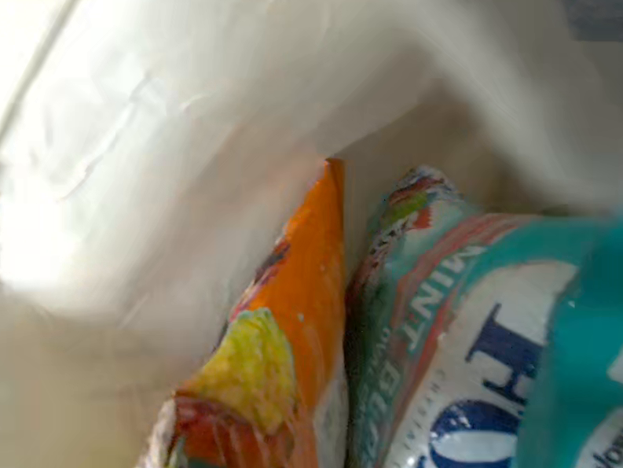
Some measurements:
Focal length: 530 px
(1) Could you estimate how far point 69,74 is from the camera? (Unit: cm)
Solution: 6.9 centimeters
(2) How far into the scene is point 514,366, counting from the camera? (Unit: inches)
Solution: 4.7 inches
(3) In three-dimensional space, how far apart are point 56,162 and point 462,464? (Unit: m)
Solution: 0.096 meters
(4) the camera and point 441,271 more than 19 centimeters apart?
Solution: No
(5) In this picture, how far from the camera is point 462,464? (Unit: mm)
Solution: 117 millimeters
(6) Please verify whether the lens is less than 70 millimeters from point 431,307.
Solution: No
